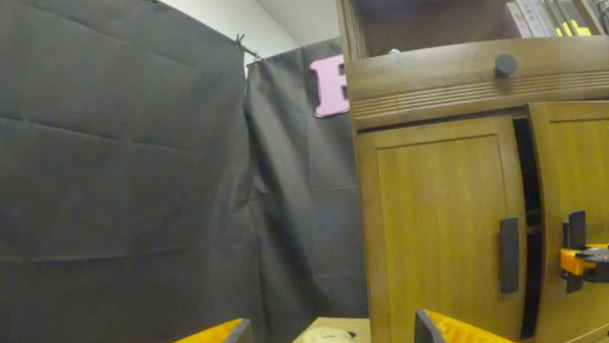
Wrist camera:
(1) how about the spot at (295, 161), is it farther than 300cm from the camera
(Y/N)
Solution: N
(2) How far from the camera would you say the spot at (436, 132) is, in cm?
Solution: ~46.6cm
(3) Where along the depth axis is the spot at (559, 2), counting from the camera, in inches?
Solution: ~22.7in
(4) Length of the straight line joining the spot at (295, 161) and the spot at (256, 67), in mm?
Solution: ~579mm
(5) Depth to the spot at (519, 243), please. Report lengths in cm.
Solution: ~38.8cm
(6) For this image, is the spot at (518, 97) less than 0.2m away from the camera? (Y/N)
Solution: N
